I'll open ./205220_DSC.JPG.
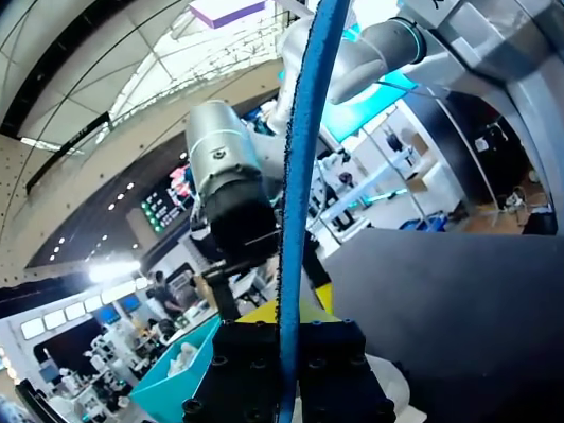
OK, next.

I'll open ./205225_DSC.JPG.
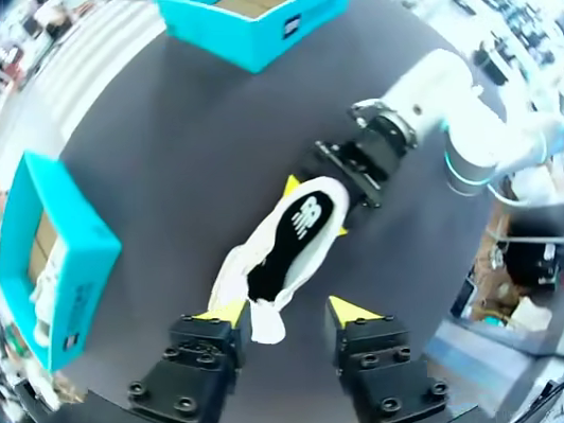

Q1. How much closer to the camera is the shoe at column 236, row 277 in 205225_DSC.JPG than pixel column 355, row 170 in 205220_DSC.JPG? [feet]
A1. 13.2 ft

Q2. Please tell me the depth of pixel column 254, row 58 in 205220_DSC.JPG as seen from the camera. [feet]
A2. 16.8 ft

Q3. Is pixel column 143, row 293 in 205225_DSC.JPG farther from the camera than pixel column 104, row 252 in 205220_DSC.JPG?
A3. nope

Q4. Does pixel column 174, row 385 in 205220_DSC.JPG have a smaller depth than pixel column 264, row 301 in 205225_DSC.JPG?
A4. nope

